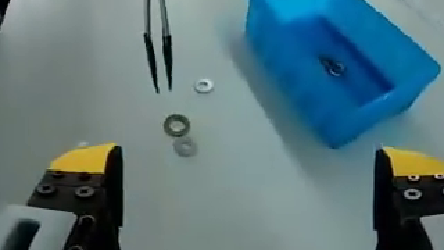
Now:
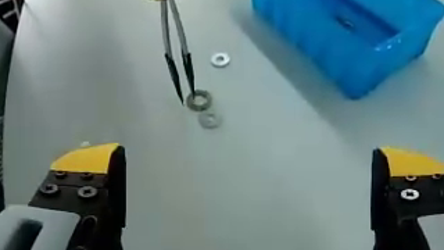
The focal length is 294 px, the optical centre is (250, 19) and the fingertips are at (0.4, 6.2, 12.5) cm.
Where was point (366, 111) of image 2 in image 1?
[345, 162]
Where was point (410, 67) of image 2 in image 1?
[394, 120]
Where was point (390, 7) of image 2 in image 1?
[384, 55]
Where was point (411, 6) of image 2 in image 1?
[405, 60]
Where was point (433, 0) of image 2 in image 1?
[429, 58]
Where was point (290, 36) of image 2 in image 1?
[277, 73]
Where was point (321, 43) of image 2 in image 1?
[307, 85]
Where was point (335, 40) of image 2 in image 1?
[322, 84]
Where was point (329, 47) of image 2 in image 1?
[315, 90]
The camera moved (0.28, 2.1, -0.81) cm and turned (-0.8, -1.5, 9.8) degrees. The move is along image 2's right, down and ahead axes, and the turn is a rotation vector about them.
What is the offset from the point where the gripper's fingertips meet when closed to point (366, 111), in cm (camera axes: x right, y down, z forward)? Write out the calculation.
In image 1: (345, 162)
Lens distortion: too large to triangulate
Estimated depth ~ 20.0 cm
Right of the camera ~ 8.7 cm
Down from the camera ~ 6.9 cm
Offset = (right, down, depth) - fingertips = (8.7, 6.9, 20.0) - (0.4, 6.2, 12.5) = (8.3, 0.7, 7.5) cm
Between the fingers? no
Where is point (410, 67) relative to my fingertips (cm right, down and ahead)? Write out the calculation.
In image 1: (394, 120)
Lens distortion: too large to triangulate
Estimated depth ~ 23.6 cm
Right of the camera ~ 14.4 cm
Down from the camera ~ 4.4 cm
Offset = (right, down, depth) - fingertips = (14.4, 4.4, 23.6) - (0.4, 6.2, 12.5) = (14.0, -1.8, 11.1) cm
Between the fingers? no
